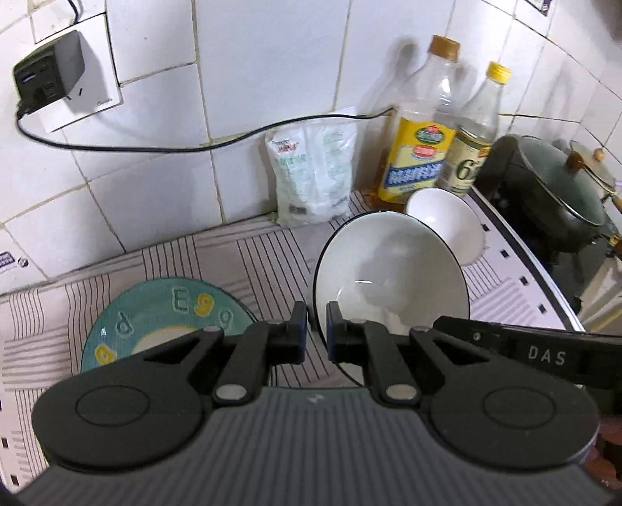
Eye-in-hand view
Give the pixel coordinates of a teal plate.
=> 156,311
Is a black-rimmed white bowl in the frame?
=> Yes
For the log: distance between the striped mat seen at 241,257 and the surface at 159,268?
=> 11.2 cm
